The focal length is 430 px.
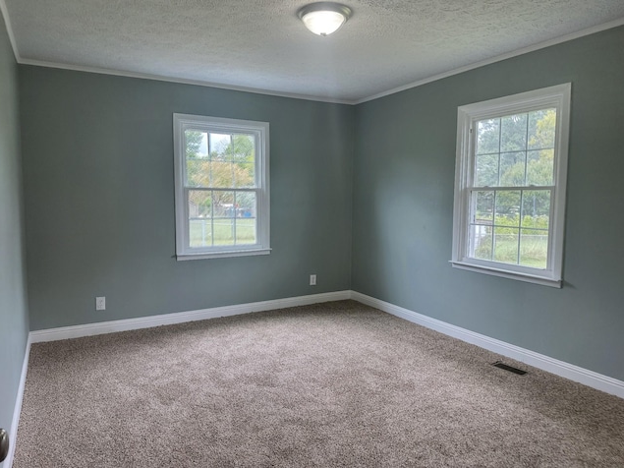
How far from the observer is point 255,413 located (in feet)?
8.49

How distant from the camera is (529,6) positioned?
8.28 feet

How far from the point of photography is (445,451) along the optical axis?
2216mm

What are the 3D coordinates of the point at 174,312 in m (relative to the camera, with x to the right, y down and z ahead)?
(-1.40, 0.79, 4.36)

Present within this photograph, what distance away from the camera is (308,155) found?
5.00 meters

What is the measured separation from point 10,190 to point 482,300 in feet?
12.0

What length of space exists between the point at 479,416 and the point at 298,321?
87.7 inches

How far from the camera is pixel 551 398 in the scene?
2.80 metres

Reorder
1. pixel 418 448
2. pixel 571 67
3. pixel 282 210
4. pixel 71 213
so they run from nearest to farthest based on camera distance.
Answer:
pixel 418 448, pixel 571 67, pixel 71 213, pixel 282 210

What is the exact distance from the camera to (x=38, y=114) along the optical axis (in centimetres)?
365

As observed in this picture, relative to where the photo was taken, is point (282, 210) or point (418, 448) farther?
point (282, 210)

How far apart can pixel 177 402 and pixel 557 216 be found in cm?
292

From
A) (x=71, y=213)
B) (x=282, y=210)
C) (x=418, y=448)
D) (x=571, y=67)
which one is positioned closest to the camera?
(x=418, y=448)

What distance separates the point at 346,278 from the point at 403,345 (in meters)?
1.73

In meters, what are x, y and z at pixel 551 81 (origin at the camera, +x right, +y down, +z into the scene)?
(1.75, -1.11, 3.13)

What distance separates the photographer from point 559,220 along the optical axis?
3109mm

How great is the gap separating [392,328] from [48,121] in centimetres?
364

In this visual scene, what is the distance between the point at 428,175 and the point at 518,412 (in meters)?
2.30

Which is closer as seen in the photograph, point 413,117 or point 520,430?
point 520,430

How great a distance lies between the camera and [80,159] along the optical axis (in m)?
3.83

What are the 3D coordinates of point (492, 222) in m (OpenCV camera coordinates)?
(1.55, -0.10, 3.68)

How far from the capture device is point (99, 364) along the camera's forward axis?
3.31m

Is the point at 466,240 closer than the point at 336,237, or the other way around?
the point at 466,240
